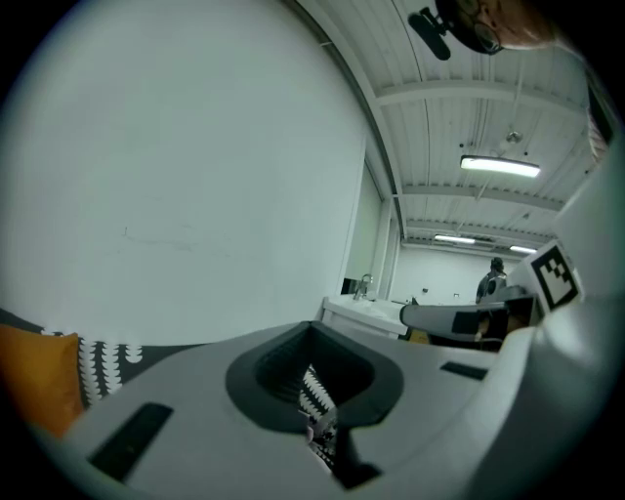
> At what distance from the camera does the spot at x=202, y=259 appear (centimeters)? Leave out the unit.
34.7
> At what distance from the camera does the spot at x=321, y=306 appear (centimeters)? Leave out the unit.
86.7
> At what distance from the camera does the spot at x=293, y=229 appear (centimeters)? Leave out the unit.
61.3
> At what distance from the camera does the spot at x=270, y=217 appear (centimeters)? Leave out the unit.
51.5
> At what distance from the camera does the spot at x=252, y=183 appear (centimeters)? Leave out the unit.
43.6
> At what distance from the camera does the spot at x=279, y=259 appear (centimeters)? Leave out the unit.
57.2
